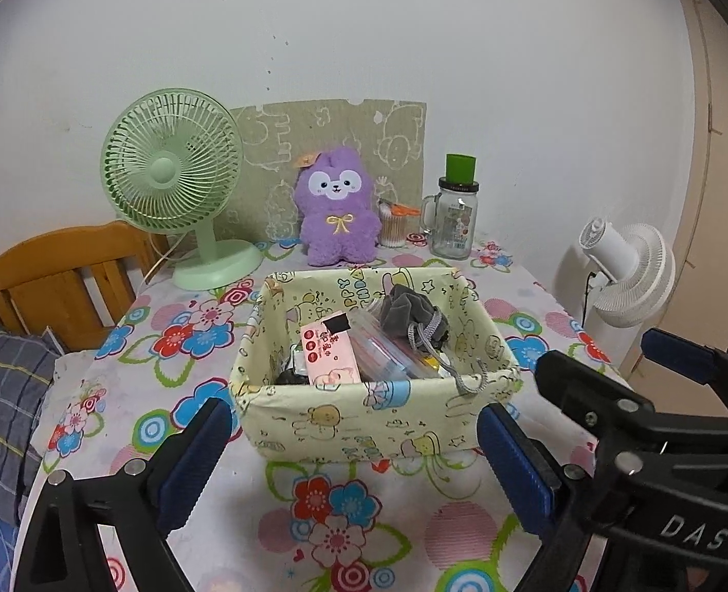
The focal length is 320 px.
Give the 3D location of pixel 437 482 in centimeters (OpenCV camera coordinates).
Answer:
(6.0, 14.8, 21.7)

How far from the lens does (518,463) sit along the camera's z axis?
0.251 ft

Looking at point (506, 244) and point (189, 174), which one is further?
point (506, 244)

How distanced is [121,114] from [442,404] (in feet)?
1.598

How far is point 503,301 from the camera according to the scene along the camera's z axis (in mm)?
443

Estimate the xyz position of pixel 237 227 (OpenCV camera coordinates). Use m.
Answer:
(-0.262, -0.146, 0.613)

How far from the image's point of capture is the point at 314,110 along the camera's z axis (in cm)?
51.7

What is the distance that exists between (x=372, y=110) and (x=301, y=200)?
226mm

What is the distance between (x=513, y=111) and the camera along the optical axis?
0.550m

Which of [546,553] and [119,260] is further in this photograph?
[119,260]

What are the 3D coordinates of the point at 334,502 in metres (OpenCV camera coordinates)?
(-0.021, 0.156, 0.203)

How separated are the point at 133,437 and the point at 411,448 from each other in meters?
0.269

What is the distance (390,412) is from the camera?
192mm

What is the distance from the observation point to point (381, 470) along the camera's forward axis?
0.743ft

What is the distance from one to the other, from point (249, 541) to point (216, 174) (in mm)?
408

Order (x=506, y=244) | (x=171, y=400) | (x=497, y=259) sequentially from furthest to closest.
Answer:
(x=506, y=244), (x=497, y=259), (x=171, y=400)

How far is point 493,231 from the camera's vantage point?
0.697 metres

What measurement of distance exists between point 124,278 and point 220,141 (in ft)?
1.583

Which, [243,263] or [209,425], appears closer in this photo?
[209,425]

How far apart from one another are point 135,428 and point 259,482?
152 mm

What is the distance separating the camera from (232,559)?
0.503 feet

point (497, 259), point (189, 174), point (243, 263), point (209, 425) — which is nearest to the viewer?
point (209, 425)

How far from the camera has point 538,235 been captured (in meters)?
0.717
